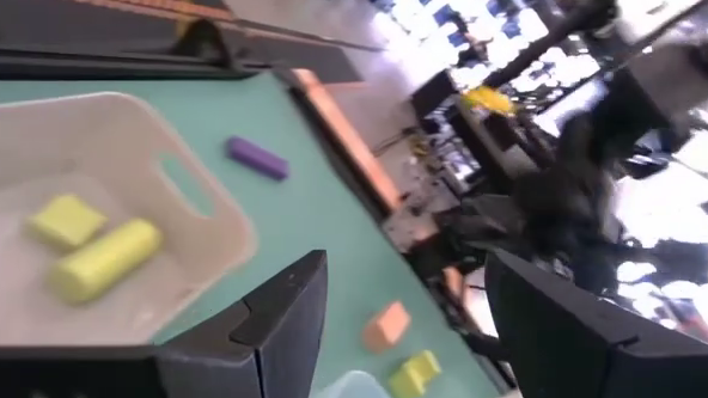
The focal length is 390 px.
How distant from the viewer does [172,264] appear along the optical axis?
30.3 cm

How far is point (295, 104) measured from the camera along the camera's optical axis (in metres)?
0.569

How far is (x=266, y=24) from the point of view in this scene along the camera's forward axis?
9.095ft

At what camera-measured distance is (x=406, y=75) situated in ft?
16.396

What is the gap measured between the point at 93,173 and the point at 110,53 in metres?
0.137

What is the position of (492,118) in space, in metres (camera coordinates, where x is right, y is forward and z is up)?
(0.360, 0.996, 0.208)

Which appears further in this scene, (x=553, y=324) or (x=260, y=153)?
(x=260, y=153)

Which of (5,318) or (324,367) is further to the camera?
(324,367)

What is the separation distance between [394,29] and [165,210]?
16.840 feet

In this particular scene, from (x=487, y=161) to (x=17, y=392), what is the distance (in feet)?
3.266

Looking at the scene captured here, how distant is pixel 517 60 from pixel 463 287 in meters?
0.617

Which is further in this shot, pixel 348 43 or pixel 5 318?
pixel 348 43

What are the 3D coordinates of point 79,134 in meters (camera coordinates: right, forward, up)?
(-0.180, 0.260, 0.042)

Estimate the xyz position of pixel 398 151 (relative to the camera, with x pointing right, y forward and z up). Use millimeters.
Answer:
(393, 3369, 415)

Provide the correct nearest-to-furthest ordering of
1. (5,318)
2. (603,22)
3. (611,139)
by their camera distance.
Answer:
(5,318), (611,139), (603,22)

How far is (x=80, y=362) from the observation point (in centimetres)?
3.6

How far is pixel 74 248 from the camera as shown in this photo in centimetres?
25.0

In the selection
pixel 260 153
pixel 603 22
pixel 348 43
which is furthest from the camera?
pixel 348 43

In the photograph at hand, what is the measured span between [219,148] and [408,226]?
313 mm

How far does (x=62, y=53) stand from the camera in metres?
0.322

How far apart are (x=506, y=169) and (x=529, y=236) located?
0.669 m

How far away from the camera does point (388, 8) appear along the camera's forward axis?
4861mm

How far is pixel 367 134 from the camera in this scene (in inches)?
119.91
